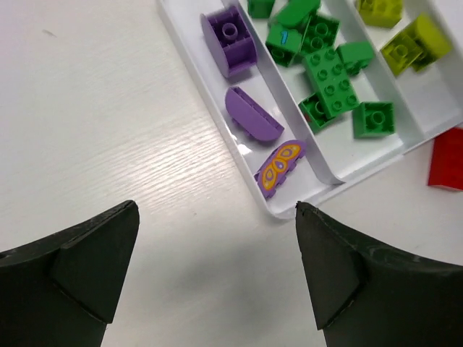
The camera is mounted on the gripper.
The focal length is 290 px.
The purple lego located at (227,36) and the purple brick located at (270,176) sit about 133 millimetres from each other.
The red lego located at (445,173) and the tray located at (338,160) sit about 109 millimetres from each other.
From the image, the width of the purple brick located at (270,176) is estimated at 22 millimetres.
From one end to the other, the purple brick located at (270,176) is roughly 57 millimetres.
